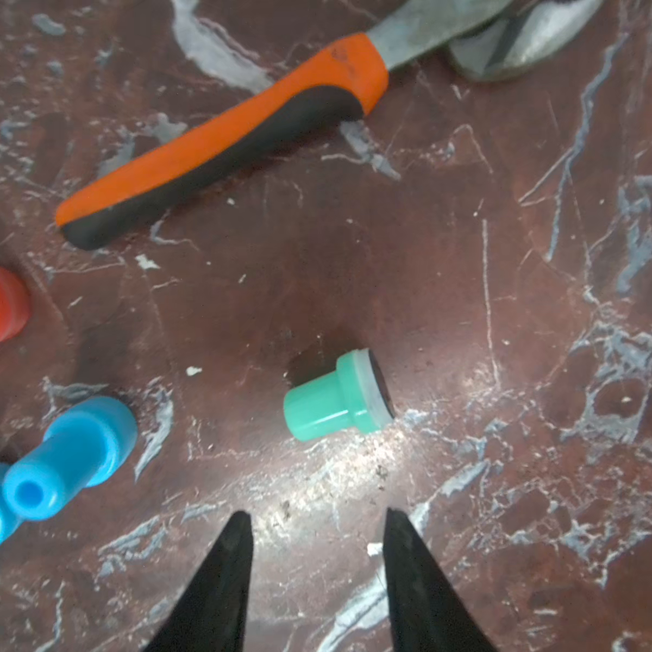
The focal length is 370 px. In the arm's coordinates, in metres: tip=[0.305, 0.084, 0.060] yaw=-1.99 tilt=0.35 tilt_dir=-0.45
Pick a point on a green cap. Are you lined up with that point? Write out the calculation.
Green cap: pixel (338, 401)
Where the gripper would land: (317, 443)
Gap right in the picture ≈ 0.006 m
Gap up in the picture ≈ 0.023 m
Picture right, in the arm's axes = (cos(yaw), sin(yaw)) = (cos(-1.99), sin(-1.99)) = (-0.407, -0.913)
Picture up, in the arm's axes = (-sin(yaw), cos(yaw)) = (0.913, -0.407)
Move = gap right * picture right + gap up * picture up = 0.006 * (-0.407, -0.913) + 0.023 * (0.913, -0.407) = (0.019, -0.015) m
Target = tip + move = (0.305, 0.084) + (0.019, -0.015) = (0.324, 0.069) m
Distance to move = sqrt(0.019^2 + (-0.015)^2) = 0.024 m
Lined up (within 0.02 m)? 0.024 >= 0.02, so no
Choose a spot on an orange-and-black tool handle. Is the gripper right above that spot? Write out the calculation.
Orange-and-black tool handle: pixel (331, 91)
Where the gripper would land: (317, 443)
Gap right in the picture ≈ 0.004 m
Gap up in the picture ≈ 0.112 m
Picture right, in the arm's axes = (cos(yaw), sin(yaw)) = (cos(-1.99), sin(-1.99)) = (-0.407, -0.913)
Picture up, in the arm's axes = (-sin(yaw), cos(yaw)) = (0.913, -0.407)
Move = gap right * picture right + gap up * picture up = 0.004 * (-0.407, -0.913) + 0.112 * (0.913, -0.407) = (0.101, -0.049) m
Target = tip + move = (0.305, 0.084) + (0.101, -0.049) = (0.406, 0.035) m
Distance to move = sqrt(0.101^2 + (-0.049)^2) = 0.112 m
Lined up (within 0.02 m)? 0.112 >= 0.02, so no
